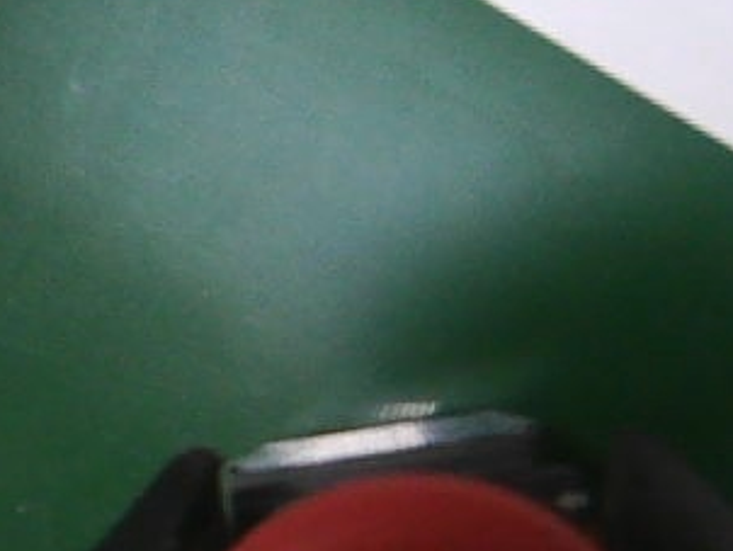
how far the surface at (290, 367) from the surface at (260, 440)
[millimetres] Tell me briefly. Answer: distance from the surface at (290, 367) to the surface at (260, 440) is roughly 10 millimetres
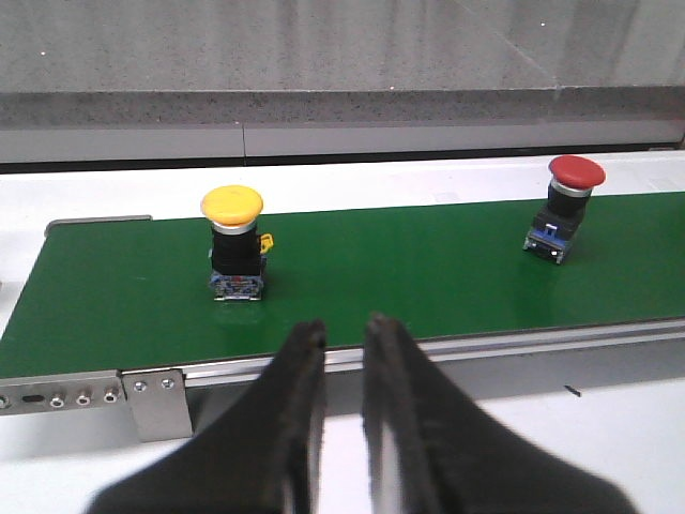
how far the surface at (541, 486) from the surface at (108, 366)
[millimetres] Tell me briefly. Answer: distance from the surface at (541, 486) to the surface at (108, 366) is roughly 299 millimetres
